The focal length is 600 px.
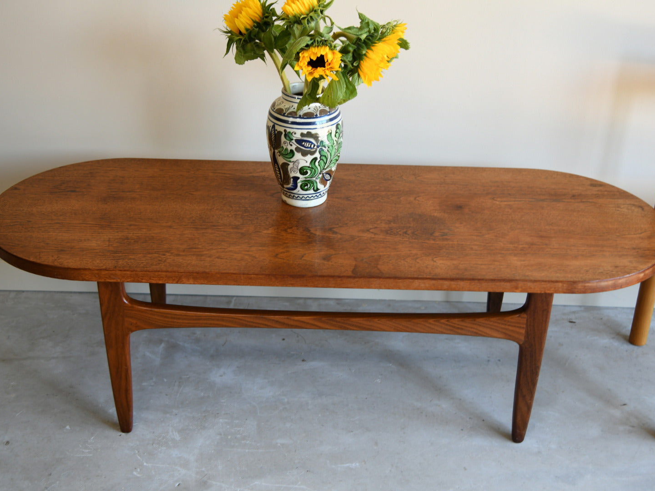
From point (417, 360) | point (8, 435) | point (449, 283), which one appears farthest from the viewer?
point (417, 360)

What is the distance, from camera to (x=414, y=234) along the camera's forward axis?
1433 millimetres

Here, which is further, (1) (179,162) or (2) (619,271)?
(1) (179,162)

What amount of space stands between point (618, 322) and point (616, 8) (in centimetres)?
100

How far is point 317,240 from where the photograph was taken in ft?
4.62

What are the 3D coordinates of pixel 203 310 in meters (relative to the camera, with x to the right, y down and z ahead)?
(-0.30, 0.16, 1.48)

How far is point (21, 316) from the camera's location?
2.03 m

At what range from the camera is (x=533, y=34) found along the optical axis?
1742mm

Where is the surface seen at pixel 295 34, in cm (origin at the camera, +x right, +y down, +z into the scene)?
(-7, -47, 134)

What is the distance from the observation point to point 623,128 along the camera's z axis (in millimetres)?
1848

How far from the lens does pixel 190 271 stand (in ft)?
4.17

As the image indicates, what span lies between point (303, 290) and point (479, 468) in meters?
0.88

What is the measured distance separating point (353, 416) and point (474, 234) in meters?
0.61

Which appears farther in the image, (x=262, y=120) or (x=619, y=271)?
(x=262, y=120)

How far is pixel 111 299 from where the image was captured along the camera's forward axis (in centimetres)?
141

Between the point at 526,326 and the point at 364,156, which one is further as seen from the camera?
the point at 364,156

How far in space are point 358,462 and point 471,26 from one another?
4.10ft

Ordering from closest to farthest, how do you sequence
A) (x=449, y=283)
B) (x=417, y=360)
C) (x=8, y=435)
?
(x=449, y=283)
(x=8, y=435)
(x=417, y=360)

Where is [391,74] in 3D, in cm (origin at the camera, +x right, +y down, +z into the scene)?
(19, -52, 181)

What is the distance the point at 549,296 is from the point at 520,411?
346mm

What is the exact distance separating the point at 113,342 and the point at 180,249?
0.32m

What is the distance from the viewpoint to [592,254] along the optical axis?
1.34 metres

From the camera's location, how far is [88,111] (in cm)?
191
